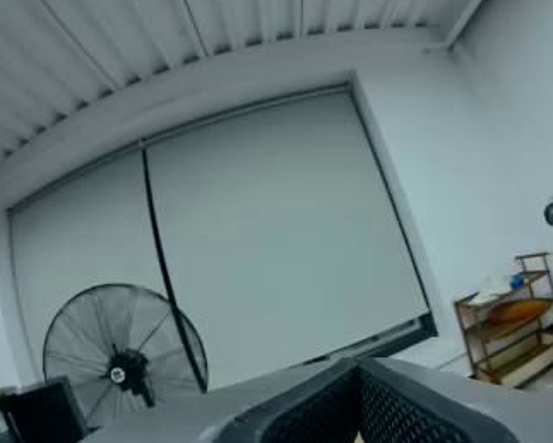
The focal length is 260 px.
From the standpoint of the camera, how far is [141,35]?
1498 millimetres

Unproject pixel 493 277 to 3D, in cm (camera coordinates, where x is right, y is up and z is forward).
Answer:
(142.4, -37.9, 131.1)

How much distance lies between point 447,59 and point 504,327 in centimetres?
225.7

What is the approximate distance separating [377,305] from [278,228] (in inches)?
35.37

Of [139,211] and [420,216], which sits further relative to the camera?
[139,211]

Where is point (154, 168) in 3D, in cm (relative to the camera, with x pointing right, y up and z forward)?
(-96.3, 41.3, 204.7)

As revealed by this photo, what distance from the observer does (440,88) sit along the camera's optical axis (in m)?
1.710

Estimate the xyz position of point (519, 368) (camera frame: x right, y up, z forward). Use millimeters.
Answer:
(1465, -949, 1020)

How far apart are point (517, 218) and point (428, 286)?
93.7cm

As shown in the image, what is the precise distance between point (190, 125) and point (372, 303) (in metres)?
1.938

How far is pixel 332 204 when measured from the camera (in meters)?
1.845

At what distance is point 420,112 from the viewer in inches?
66.43

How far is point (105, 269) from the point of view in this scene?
1.952 meters

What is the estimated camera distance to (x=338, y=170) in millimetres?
1886

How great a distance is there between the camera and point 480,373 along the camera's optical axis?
123.7 cm

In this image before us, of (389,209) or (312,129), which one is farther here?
(312,129)

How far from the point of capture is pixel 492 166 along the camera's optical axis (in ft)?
5.068

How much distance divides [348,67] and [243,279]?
5.818 feet

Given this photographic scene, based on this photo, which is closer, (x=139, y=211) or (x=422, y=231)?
(x=422, y=231)

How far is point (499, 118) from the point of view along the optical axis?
1.513 metres

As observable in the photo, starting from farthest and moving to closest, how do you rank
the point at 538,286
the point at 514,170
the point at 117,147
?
1. the point at 117,147
2. the point at 514,170
3. the point at 538,286

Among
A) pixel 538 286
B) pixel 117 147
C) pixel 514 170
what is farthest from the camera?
pixel 117 147

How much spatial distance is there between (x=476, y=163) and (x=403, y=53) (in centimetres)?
112.1
